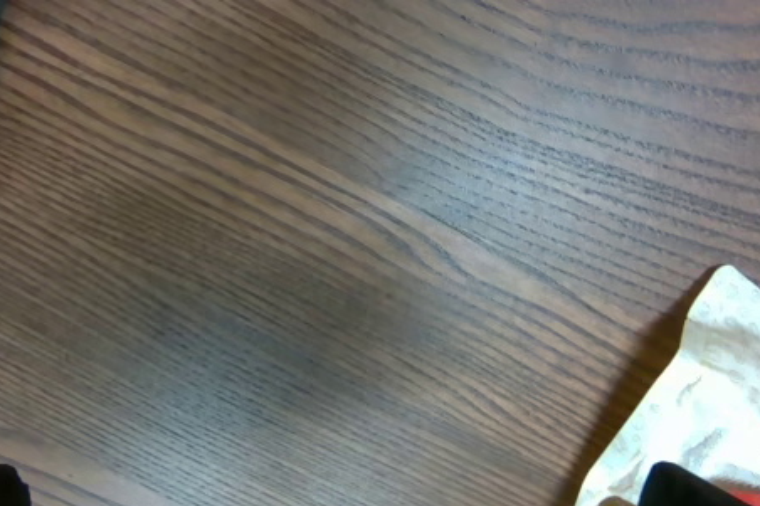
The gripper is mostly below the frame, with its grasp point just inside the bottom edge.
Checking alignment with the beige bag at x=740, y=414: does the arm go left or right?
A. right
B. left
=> A
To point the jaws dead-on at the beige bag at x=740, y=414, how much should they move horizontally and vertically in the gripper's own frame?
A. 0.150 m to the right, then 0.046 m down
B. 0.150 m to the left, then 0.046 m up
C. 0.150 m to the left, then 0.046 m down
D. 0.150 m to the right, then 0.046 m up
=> A
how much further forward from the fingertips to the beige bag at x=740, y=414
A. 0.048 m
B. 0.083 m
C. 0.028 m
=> B
